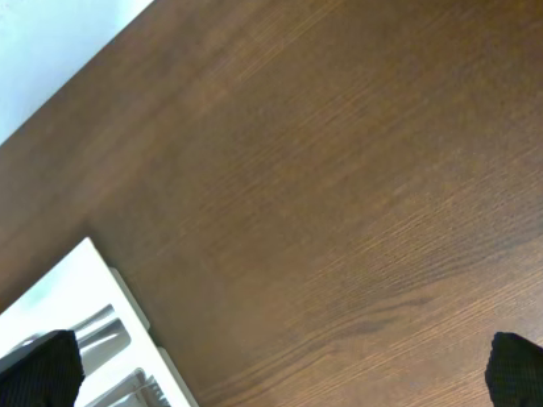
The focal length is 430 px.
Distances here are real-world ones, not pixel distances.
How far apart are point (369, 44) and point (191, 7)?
0.656 ft

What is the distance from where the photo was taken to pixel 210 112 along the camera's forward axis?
1.477ft

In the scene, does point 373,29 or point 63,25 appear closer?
point 373,29

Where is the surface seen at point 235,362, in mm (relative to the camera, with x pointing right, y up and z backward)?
(-36, -161, -435)

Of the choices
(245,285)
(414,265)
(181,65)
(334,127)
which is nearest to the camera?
(414,265)

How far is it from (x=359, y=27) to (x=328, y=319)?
0.28m

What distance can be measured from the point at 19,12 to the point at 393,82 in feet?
1.17

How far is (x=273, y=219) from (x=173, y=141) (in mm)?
142

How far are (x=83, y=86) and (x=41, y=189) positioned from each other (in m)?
0.14

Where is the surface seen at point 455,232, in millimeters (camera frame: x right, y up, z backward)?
(160, -25, -368)

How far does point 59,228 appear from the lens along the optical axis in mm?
515

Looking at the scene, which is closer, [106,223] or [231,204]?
[231,204]

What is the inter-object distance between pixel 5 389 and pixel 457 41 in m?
0.40

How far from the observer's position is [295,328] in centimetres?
41.5

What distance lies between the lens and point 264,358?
42.5 cm

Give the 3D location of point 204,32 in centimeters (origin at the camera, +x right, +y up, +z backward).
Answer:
(-7.1, 18.3, -45.4)

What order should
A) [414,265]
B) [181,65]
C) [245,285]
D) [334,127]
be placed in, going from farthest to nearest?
[181,65] → [245,285] → [334,127] → [414,265]

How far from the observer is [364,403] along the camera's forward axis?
15.43 inches

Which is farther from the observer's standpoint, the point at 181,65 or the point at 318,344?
the point at 181,65

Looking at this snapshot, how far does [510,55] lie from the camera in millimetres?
356

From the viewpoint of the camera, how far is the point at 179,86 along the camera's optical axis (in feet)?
1.52

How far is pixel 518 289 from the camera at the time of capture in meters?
0.35

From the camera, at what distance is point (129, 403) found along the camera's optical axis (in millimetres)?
469
